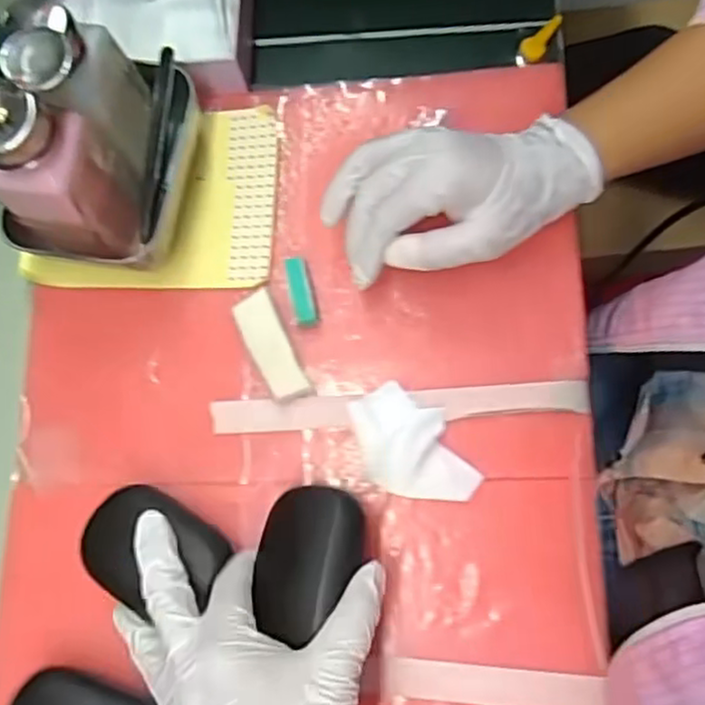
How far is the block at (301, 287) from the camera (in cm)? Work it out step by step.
Edges: (292, 257), (309, 326)
Actual span ≈ 4.4 cm
Span in the image = √((309 − 292)² + (326 − 257)²) = 71 px
Focal length ≈ 700 px
Distance from the camera = focal length × actual span / span in the image = 700 × 4.4 / 71 = 43.4 cm
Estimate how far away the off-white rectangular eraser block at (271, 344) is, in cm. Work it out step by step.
Edges: (246, 296), (293, 398)
Actual span ≈ 6.8 cm
Span in the image = √((293 − 246)² + (398 − 296)²) = 112 px
Distance from the camera = focal length × actual span / span in the image = 700 × 6.8 / 112 = 42.5 cm
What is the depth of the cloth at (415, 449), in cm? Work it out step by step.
Edges: (388, 381), (461, 502)
Actual span ≈ 8.2 cm
Span in the image = √((461 − 388)² + (502 − 381)²) = 141 px
Distance from the camera = focal length × actual span / span in the image = 700 × 8.2 / 141 = 40.7 cm
